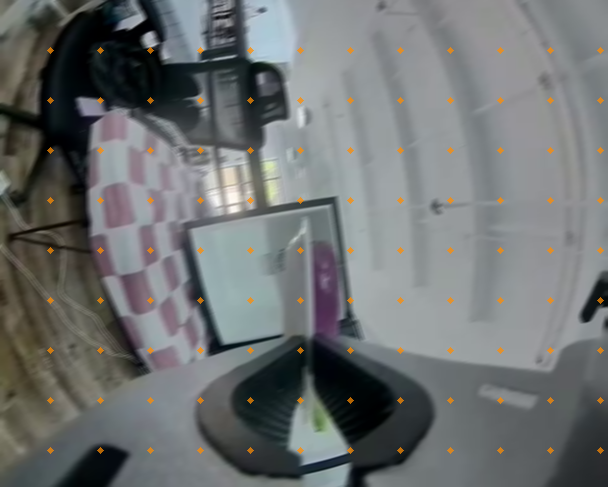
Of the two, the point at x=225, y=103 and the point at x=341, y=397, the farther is the point at x=225, y=103.
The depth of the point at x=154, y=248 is 386 mm.
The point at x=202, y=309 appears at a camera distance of 558 mm.
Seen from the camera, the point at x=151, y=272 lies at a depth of 354 mm.
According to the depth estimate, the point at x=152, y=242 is 379 mm from the camera.
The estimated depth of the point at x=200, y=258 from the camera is 545 mm.
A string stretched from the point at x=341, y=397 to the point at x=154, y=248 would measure 493 mm.
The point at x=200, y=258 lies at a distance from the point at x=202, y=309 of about 174 mm.
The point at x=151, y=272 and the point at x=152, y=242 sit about 75 mm from each other.
